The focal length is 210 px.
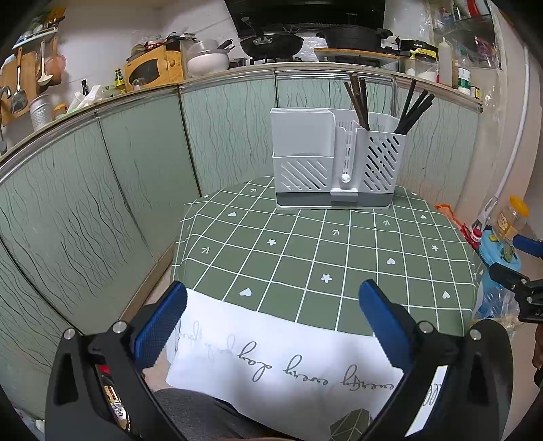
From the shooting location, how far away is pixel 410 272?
10.29 inches

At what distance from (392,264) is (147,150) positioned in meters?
0.858

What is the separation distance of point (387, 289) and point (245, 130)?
31.57 inches

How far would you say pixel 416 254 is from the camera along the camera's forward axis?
28.7cm

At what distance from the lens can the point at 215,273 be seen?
0.962ft

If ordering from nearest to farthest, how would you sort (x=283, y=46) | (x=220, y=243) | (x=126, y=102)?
(x=220, y=243) < (x=126, y=102) < (x=283, y=46)

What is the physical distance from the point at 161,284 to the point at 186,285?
693 mm

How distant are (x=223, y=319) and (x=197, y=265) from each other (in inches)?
4.19

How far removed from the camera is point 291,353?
0.197 metres

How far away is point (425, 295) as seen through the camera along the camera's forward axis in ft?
0.741

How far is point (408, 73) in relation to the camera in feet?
1.867

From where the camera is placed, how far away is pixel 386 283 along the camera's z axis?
0.254 metres

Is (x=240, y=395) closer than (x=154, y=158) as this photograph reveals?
Yes

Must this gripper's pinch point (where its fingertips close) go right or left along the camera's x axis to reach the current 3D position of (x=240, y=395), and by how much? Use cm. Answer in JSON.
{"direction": "left", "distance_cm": 3.2}

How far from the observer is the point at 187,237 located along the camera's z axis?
0.370 m

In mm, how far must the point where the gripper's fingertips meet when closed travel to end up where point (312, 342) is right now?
130

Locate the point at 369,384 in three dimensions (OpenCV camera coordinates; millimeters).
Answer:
(102, 165, 153)

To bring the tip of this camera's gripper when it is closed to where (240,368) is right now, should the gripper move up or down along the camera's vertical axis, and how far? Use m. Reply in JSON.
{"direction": "down", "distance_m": 0.117}

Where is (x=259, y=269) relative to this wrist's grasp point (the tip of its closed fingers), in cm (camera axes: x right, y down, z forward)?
(-1.8, 2.7, 16.5)

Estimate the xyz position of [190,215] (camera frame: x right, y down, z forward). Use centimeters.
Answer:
(-17.3, -2.3, 41.9)

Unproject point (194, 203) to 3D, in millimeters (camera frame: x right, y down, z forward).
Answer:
(-176, -51, 449)

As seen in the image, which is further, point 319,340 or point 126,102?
point 126,102

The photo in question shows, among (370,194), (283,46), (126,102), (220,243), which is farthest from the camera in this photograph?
(283,46)

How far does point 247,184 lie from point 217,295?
1.014ft

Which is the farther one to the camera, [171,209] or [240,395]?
[171,209]

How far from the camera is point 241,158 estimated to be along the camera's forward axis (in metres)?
0.906

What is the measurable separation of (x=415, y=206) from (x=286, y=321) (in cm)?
39.0
